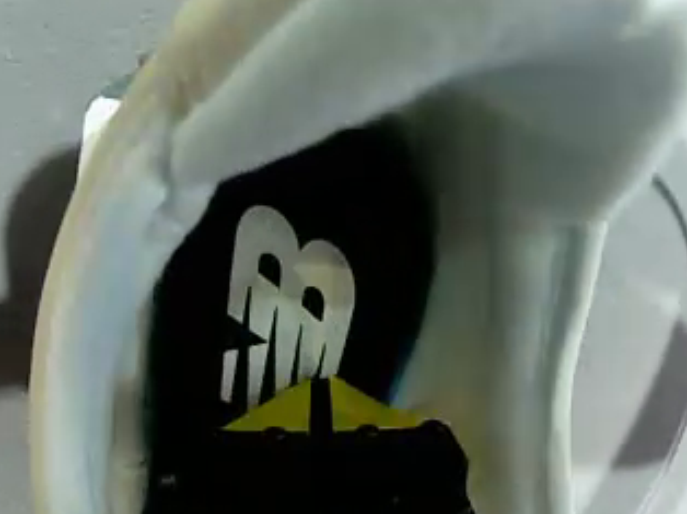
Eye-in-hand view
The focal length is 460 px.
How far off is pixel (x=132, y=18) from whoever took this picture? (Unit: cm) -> About 11.1 centimeters
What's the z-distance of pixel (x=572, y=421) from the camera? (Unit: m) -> About 0.207 meters
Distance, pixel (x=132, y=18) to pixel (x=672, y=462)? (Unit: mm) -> About 450 millimeters
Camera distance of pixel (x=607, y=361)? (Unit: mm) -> About 215 millimeters
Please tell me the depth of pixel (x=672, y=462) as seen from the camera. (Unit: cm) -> About 28.6 centimeters
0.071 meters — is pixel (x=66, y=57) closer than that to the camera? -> No
